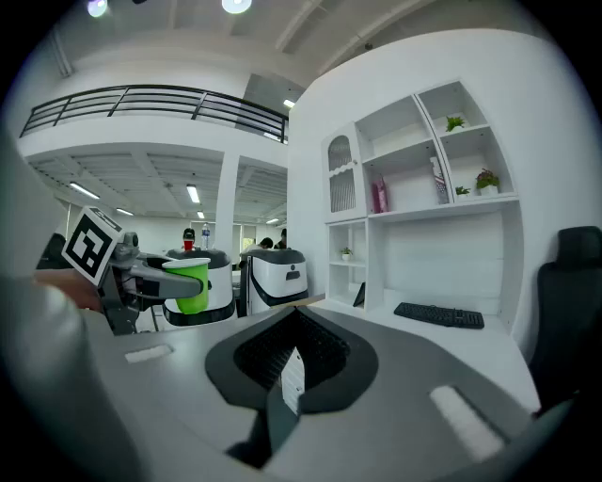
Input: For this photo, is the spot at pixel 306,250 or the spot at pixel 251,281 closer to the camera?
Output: The spot at pixel 251,281
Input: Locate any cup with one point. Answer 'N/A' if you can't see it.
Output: 195,303
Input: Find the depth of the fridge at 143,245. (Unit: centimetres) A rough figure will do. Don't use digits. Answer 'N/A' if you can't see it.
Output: N/A
